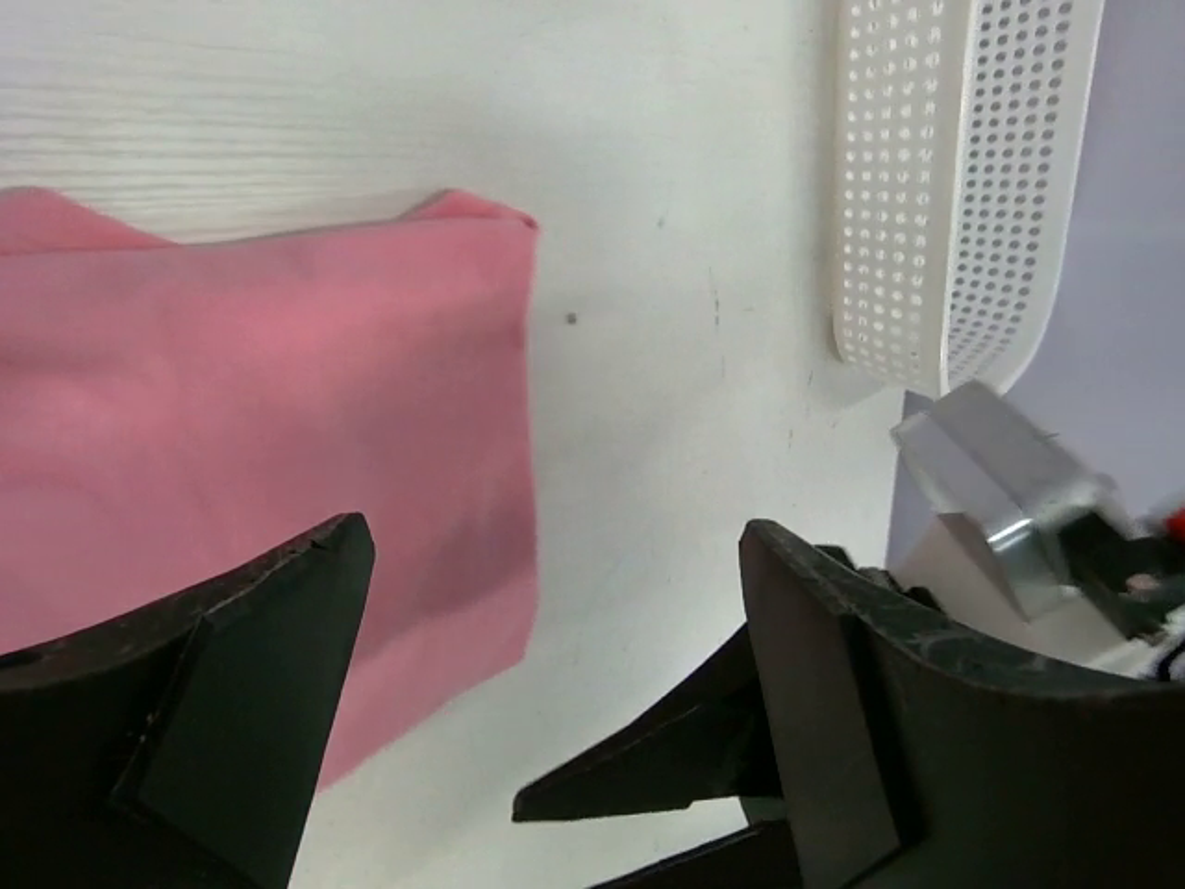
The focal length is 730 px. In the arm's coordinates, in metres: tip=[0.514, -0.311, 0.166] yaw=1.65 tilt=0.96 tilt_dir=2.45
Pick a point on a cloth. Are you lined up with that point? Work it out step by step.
Cloth: pixel (212, 399)
Going straight down, the gripper lands at: (275, 426)
Offset right in the picture: about -0.019 m
Offset up in the picture: about 0.013 m
Picture right, in the arm's axes = (cos(yaw), sin(yaw)) = (cos(1.65), sin(1.65)) = (-0.079, 0.997)
Picture up, in the arm's axes = (-sin(yaw), cos(yaw)) = (-0.997, -0.079)
Move = offset right * picture right + offset up * picture up = -0.019 * (-0.079, 0.997) + 0.013 * (-0.997, -0.079) = (-0.011, -0.020) m
Target = tip + move = (0.514, -0.311) + (-0.011, -0.020) = (0.503, -0.331) m
Distance to move = sqrt((-0.011)^2 + (-0.020)^2) = 0.023 m
Lined up (within 0.02 m)? 0.023 >= 0.02, so no
